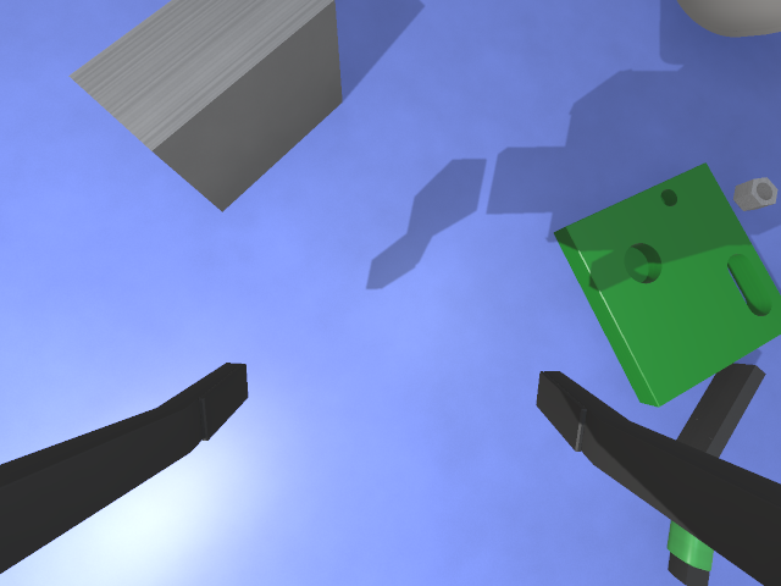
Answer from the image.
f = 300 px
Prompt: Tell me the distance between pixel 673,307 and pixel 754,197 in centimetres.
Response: 11 cm.

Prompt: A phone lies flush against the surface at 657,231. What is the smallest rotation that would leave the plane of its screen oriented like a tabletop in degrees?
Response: 0°.

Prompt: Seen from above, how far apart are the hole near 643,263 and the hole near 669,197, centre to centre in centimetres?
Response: 5 cm.

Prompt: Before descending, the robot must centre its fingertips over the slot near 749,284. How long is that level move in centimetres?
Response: 24 cm.

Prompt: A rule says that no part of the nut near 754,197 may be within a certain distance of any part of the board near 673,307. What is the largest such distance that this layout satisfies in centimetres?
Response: 2 cm.

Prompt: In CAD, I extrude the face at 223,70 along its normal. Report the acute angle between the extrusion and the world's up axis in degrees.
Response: 0°.

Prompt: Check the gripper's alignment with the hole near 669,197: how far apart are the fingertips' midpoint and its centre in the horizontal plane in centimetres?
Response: 21 cm.

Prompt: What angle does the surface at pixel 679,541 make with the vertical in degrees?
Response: 1°.

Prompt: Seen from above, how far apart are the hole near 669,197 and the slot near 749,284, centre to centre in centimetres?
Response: 8 cm.

